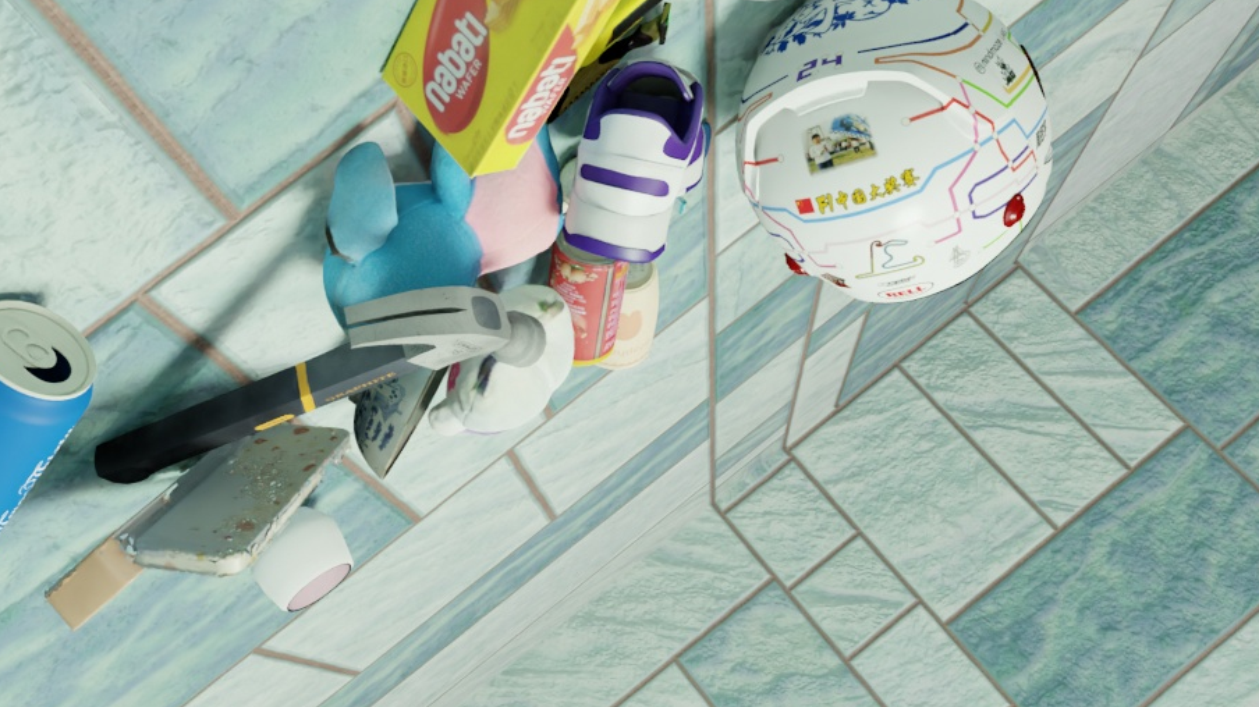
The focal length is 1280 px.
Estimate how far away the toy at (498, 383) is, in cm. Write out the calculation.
Opposite edges: (542, 285), (451, 435)
True size: about 14.6 cm
Size in pixels = sqrt((542 - 451)^2 + (435 - 285)^2) = 175 px
Depth = focal length * true size / size in pixels = 1280 * 14.6 / 175 = 106.8 cm
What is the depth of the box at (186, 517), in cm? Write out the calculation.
Opposite edges: (73, 630), (315, 426)
True size: about 21.8 cm
Size in pixels = sqrt((315 - 73)^2 + (630 - 426)^2) = 317 px
Depth = focal length * true size / size in pixels = 1280 * 21.8 / 317 = 88.0 cm
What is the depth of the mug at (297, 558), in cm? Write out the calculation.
Opposite edges: (266, 596), (338, 524)
True size: about 9.6 cm
Size in pixels = sqrt((338 - 266)^2 + (596 - 524)^2) = 102 px
Depth = focal length * true size / size in pixels = 1280 * 9.6 / 102 = 120.5 cm
